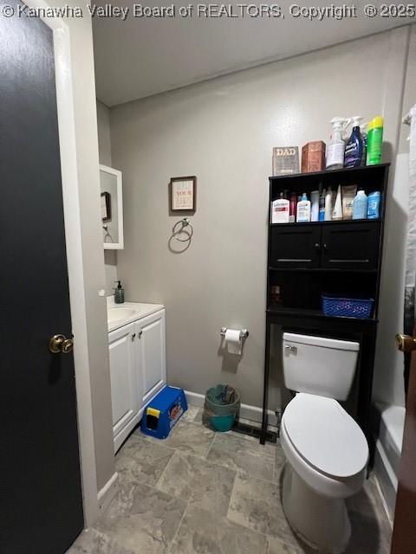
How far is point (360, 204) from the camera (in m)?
1.25
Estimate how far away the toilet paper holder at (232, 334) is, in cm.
171.6
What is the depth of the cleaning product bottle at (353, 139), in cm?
123.7
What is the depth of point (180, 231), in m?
1.82
